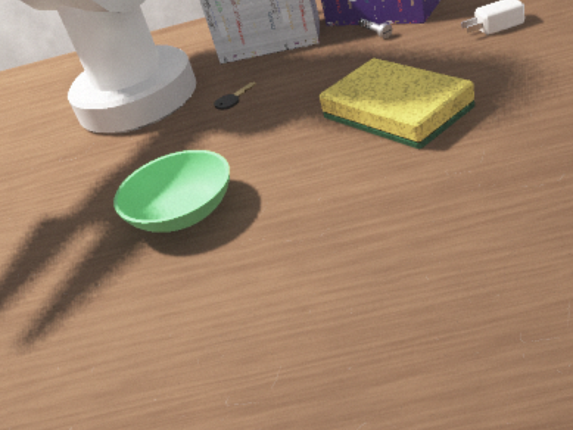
Operator: ok so the sponge at <398, 102> and the plug at <497, 16>, which one is further away from the camera in this shot
Answer in a sentence.
Robot: From the camera's viewpoint, the farther of the sponge at <398, 102> and the plug at <497, 16> is the plug.
Operator: I'm checking: the spot at <338, 5> further than 470 millimeters from the camera? Write 1 for yes and 0 for no.
Robot: 1
Operator: How far does the camera sit from the box at <261, 8>? Answer in a sentence.
Robot: From where the picture was taken, the box at <261, 8> is about 737 millimeters away.
Operator: Which one is farther, camera-wise: the spot at <198, 120> or the bowl at <173, 190>? Answer in a sentence.
Robot: Between the spot at <198, 120> and the bowl at <173, 190>, the one lying at greater depth is the spot at <198, 120>.
Operator: Looking at this photo, what's the depth of the spot at <211, 2>? Answer in a sentence.
Robot: Looking through the camera, the spot at <211, 2> is about 735 millimeters away.
Operator: what is distance between the box at <261, 8> and the bowl at <173, 190>
Answer in a sentence.
Robot: Between the box at <261, 8> and the bowl at <173, 190>, the distance is 255 millimeters.
Operator: How far is the spot at <255, 248> from where the picture was taken? Answer in a sentence.
Robot: The camera is separated from the spot at <255, 248> by 507 millimeters.
Operator: Is the spot at <201, 37> or is the spot at <204, 215> the farther one from the camera? Answer in a sentence.
Robot: Of the spot at <201, 37> and the spot at <204, 215>, the more remote from the camera is the spot at <201, 37>.
